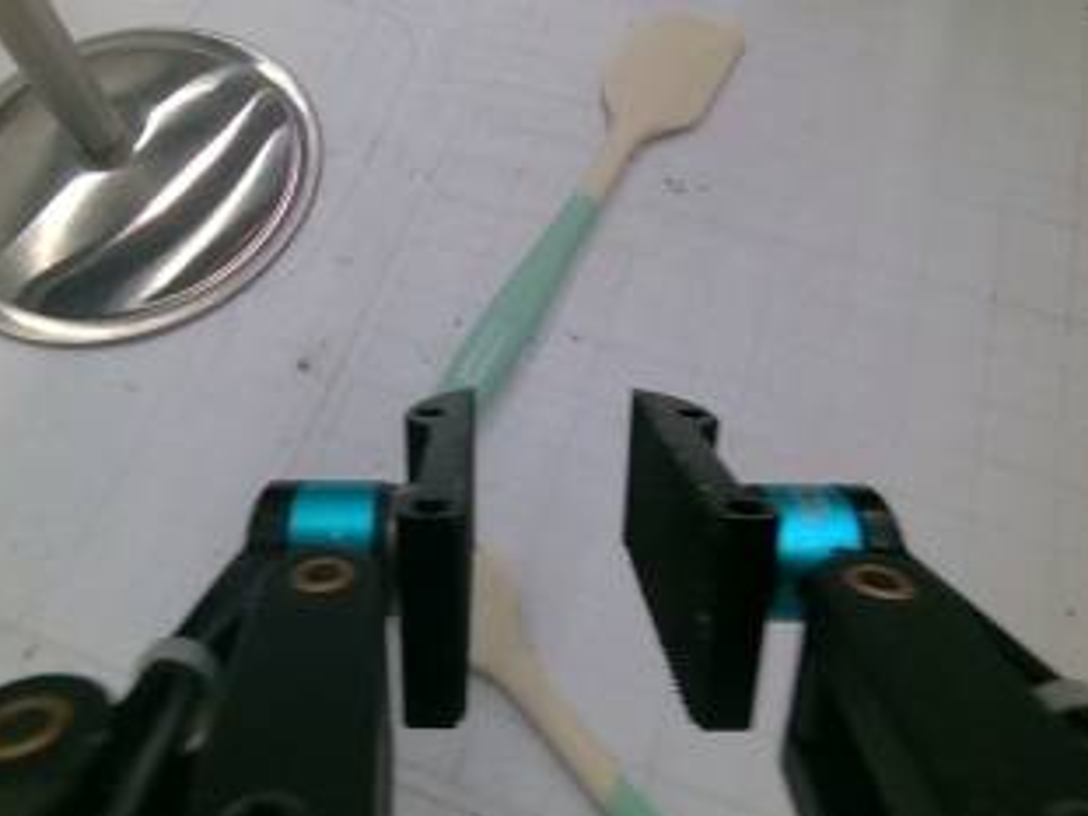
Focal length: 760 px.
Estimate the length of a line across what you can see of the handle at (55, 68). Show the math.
Real size ≈ 1.8 cm
Edge pixels: (31, 85), (77, 53)
Size in pixels = √((77 - 31)² + (85 - 53)²) = 56 px
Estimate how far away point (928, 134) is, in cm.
27.9
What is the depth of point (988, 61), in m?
0.293
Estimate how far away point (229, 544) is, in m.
0.224
